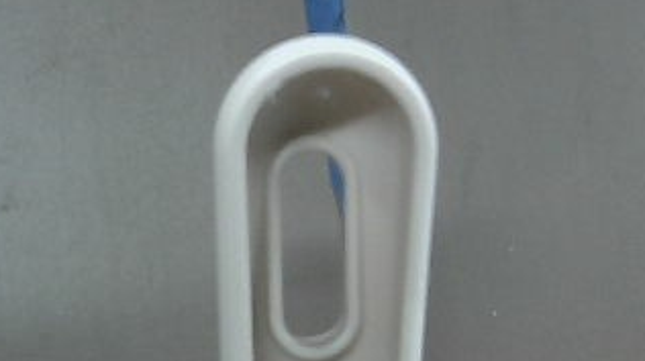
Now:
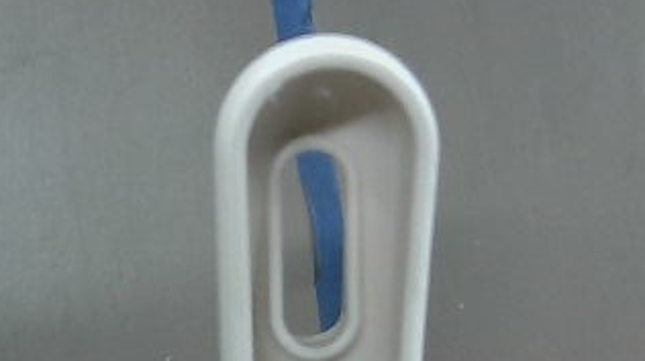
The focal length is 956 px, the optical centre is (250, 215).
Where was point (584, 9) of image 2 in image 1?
[620, 13]
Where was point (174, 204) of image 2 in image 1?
[205, 209]
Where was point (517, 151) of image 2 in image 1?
[551, 157]
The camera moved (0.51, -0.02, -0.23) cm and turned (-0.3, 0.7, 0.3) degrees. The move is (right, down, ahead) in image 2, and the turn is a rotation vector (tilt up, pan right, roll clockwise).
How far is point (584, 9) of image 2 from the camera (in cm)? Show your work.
Same point in image 1: (620, 13)
Lens distortion: small
With the camera's turn undone = (620, 13) rotated by (0.3, -0.7, -0.3) degrees = (606, 7)
Shift in x = 606 − 584 = 22 px
Pixels from centre = 606 − 250 = 356 px
Depth = (focal length × move right − pixels from centre × move ahead) ÷ shift = (956 × 0.51 − 356 × (-0.23)) ÷ 22 = (487.56 − (-81.88)) ÷ 22 = 569.44 ÷ 22 = 25.9 cm
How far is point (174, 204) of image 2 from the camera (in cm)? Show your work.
Same point in image 1: (205, 209)
Lens distortion: small
With the camera's turn undone = (205, 209) rotated by (0.3, -0.7, -0.3) degrees = (193, 204)
Shift in x = 193 − 174 = 19 px
Pixels from centre = 193 − 250 = -57 px
Depth = (focal length × move right − pixels from centre × move ahead) ÷ shift = (956 × 0.51 − (-57) × (-0.23)) ÷ 19 = (487.56 − 13.11) ÷ 19 = 474.45 ÷ 19 = 25.0 cm
